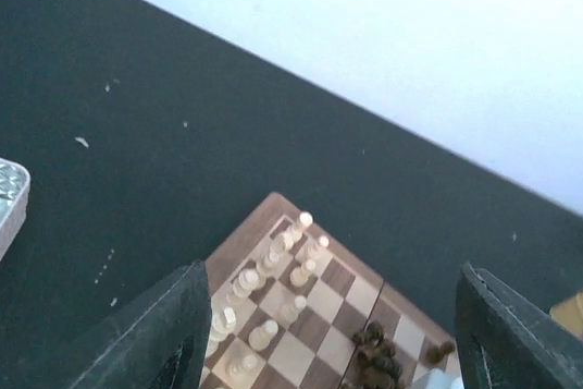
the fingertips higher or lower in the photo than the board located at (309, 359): Higher.
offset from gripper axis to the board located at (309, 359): 0.8in left, 8.9in down.
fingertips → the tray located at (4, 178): 11.8in.
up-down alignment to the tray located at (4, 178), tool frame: 3.0in down.
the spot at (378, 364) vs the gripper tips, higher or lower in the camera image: Lower.
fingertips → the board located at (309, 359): 10.8in.
